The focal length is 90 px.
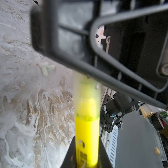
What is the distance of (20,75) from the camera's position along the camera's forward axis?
11.70 inches

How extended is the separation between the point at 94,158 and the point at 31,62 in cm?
36.7

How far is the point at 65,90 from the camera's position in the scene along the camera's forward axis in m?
0.369

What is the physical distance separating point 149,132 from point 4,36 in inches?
35.67

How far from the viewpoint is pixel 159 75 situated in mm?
59

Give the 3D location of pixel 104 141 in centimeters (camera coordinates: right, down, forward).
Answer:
(8.1, 20.7, 35.0)

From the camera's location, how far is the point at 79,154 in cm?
6.2

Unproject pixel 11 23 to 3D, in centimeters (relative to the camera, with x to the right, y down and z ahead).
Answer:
(-28.1, -21.9, 39.6)

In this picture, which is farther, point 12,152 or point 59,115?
point 59,115

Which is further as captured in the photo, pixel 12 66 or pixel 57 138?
pixel 12 66

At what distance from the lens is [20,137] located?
216mm

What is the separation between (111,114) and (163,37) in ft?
1.326

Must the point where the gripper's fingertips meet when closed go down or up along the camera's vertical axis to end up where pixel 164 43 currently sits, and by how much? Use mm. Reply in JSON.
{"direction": "up", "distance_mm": 78}

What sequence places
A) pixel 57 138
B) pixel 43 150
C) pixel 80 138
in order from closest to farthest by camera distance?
pixel 80 138, pixel 43 150, pixel 57 138

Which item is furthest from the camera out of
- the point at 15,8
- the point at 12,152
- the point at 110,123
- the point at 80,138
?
the point at 15,8

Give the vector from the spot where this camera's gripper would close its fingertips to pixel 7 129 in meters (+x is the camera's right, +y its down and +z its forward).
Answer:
(-0.172, 0.037, 0.119)

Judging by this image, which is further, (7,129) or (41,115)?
(41,115)

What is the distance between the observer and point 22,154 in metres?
0.201

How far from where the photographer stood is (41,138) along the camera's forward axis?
0.781ft

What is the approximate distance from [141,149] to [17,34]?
74.7 centimetres

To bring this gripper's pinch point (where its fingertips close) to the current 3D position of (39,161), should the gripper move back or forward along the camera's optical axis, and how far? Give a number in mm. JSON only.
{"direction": "forward", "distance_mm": 119}

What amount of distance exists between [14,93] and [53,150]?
17.2 centimetres

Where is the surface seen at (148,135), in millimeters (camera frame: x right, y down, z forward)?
(432, 319, 593)

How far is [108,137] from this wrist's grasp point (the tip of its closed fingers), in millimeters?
331

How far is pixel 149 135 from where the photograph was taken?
0.596m

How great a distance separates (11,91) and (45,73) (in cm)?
12.4

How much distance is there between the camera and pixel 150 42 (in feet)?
0.199
